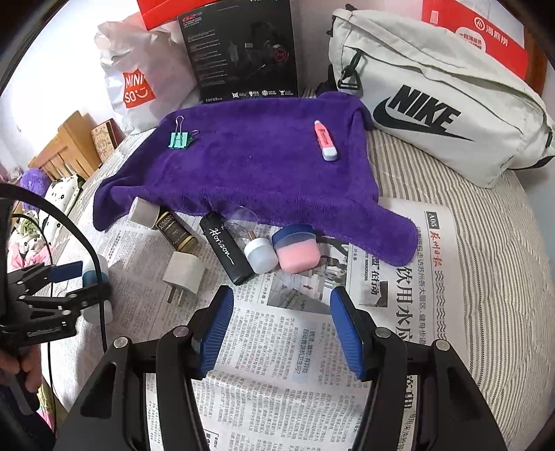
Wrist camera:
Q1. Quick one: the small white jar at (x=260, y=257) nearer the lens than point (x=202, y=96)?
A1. yes

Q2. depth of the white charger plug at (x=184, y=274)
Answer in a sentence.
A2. From where the picture was taken, the white charger plug at (x=184, y=274) is about 15.8 cm away.

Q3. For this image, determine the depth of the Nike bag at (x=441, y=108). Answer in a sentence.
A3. Relative to the camera, the Nike bag at (x=441, y=108) sits at a depth of 16.8 cm.

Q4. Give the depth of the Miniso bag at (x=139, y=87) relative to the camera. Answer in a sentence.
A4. The estimated depth of the Miniso bag at (x=139, y=87) from the camera is 26.1 cm.

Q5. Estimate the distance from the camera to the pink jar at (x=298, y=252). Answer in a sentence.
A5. The z-distance from the camera to the pink jar at (x=298, y=252) is 16.6 cm.

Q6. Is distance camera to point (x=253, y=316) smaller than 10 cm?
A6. no

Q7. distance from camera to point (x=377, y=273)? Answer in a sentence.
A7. Looking through the camera, point (x=377, y=273) is about 16.5 cm away.

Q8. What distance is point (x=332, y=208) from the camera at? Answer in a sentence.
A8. Looking through the camera, point (x=332, y=208) is about 16.3 cm away.

